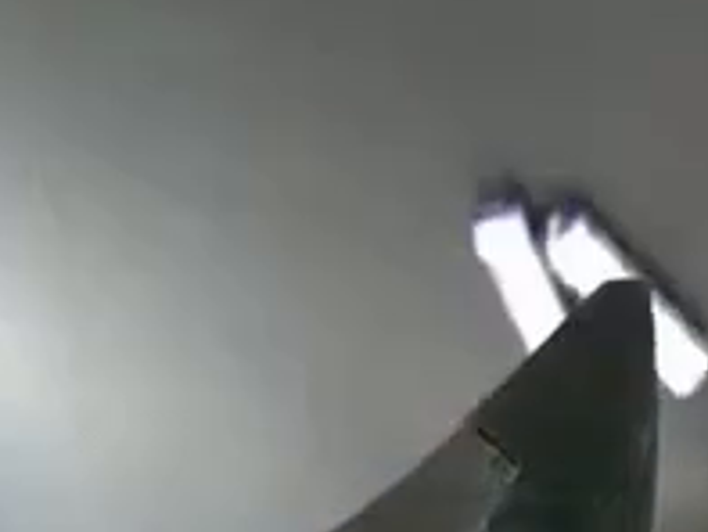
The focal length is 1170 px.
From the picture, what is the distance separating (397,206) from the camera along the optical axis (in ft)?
0.770

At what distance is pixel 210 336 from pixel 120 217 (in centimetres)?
3.2

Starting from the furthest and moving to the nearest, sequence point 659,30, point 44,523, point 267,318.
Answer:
point 44,523 → point 267,318 → point 659,30

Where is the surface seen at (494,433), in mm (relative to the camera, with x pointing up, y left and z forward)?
(-11, -9, 75)

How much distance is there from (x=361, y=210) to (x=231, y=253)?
30 mm

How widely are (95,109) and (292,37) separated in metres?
0.043

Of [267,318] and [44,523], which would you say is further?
[44,523]

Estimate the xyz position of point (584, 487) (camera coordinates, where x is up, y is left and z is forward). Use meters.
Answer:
(-0.013, -0.014, 0.068)

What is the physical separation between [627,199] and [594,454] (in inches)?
6.16

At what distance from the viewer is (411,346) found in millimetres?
253

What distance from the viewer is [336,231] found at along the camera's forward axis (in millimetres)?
241

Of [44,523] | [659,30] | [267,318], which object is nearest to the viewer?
[659,30]

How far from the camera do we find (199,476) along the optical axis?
0.286m

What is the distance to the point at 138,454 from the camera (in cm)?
28.6

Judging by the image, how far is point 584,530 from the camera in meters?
0.067

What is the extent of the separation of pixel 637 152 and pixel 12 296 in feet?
0.446

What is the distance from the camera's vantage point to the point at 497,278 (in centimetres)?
23.9

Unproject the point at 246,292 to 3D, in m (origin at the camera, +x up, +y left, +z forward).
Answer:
(-0.005, 0.021, 0.254)

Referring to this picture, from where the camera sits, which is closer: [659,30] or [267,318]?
[659,30]

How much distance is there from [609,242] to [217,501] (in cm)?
11.6

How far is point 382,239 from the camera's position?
0.786 ft

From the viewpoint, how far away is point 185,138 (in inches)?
9.31

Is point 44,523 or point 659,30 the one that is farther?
point 44,523
